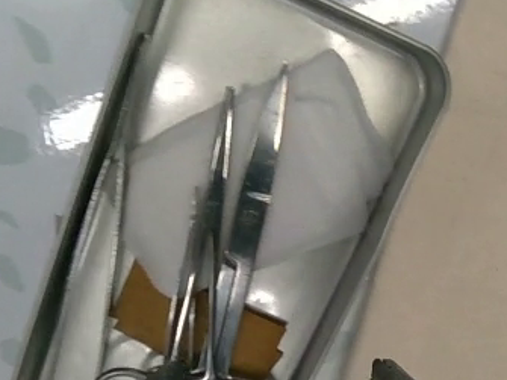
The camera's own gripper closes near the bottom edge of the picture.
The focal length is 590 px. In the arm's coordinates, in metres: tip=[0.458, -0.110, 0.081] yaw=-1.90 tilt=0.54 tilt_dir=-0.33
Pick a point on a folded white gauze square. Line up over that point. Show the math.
Folded white gauze square: pixel (327, 190)
Going straight down, the gripper lands at: (287, 287)
Offset right in the picture ~ 0.012 m
Offset up in the picture ~ 0.035 m
Picture right, in the arm's axes = (cos(yaw), sin(yaw)) = (cos(-1.90), sin(-1.90)) = (-0.323, -0.946)
Picture up, in the arm's axes = (-sin(yaw), cos(yaw)) = (0.946, -0.323)
Move = offset right * picture right + offset up * picture up = 0.012 * (-0.323, -0.946) + 0.035 * (0.946, -0.323) = (0.029, -0.023) m
New position = tip + move = (0.458, -0.110) + (0.029, -0.023) = (0.487, -0.133) m
Distance to move = sqrt(0.029**2 + (-0.023)**2) = 0.037 m
Lined up before moving (within 0.02 m)? 0.037 >= 0.02, so no
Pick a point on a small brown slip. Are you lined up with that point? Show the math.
Small brown slip: pixel (141, 303)
Going straight down, the gripper lands at: (287, 287)
Offset right in the picture ~ -0.052 m
Offset up in the picture ~ -0.006 m
Picture right, in the arm's axes = (cos(yaw), sin(yaw)) = (cos(-1.90), sin(-1.90)) = (-0.323, -0.946)
Picture up, in the arm's axes = (-sin(yaw), cos(yaw)) = (0.946, -0.323)
Move = offset right * picture right + offset up * picture up = -0.052 * (-0.323, -0.946) + (-0.006) * (0.946, -0.323) = (0.011, 0.051) m
New position = tip + move = (0.458, -0.110) + (0.011, 0.051) = (0.469, -0.059) m
Distance to move = sqrt(0.011**2 + 0.051**2) = 0.052 m
Lined up (within 0.02 m)? 0.052 >= 0.02, so no
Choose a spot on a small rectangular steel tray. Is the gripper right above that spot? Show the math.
Small rectangular steel tray: pixel (423, 76)
Going straight down, the gripper lands at: (287, 287)
Offset right in the picture ~ 0.042 m
Offset up in the picture ~ 0.071 m
Picture right, in the arm's axes = (cos(yaw), sin(yaw)) = (cos(-1.90), sin(-1.90)) = (-0.323, -0.946)
Picture up, in the arm's axes = (-sin(yaw), cos(yaw)) = (0.946, -0.323)
Move = offset right * picture right + offset up * picture up = 0.042 * (-0.323, -0.946) + 0.071 * (0.946, -0.323) = (0.054, -0.063) m
New position = tip + move = (0.458, -0.110) + (0.054, -0.063) = (0.512, -0.173) m
Distance to move = sqrt(0.054**2 + (-0.063)**2) = 0.083 m
Lined up (within 0.02 m)? 0.083 >= 0.02, so no
